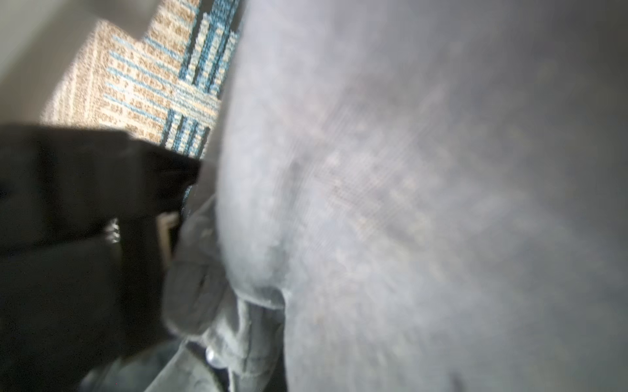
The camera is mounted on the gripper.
[request] What is the depth value of the spot at pixel (187, 18)? I need it in cm. Return JSON.
[reply] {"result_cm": 22.1}
[request] The spot at pixel (115, 78) is how far from the camera? I need it in cm. Return JSON.
[reply] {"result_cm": 23.4}
[request] depth check: the spot at pixel (226, 55) vs the spot at pixel (306, 351), which is farther
Return JSON.
[reply] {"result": "spot at pixel (226, 55)"}
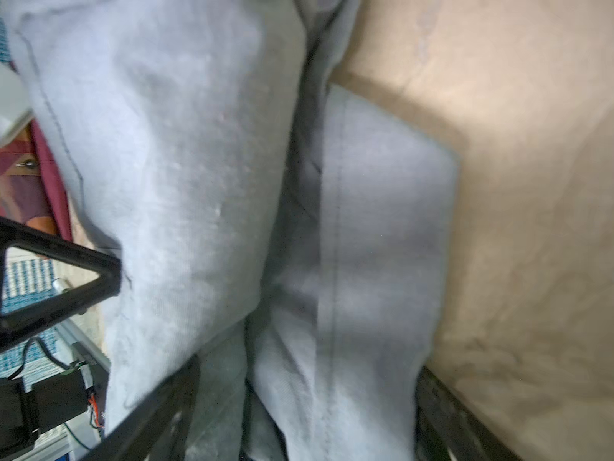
[request] What is the depth value of the spot at pixel (463, 330)? I need it in cm. Return JSON.
[reply] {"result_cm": 8.5}
[request] The spot at pixel (108, 296) is how far from the camera? I need it in cm. Return JSON.
[reply] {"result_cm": 16.3}
[request] depth check: the spot at pixel (79, 360) vs the spot at pixel (89, 16), which is farther
Return JSON.
[reply] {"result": "spot at pixel (79, 360)"}
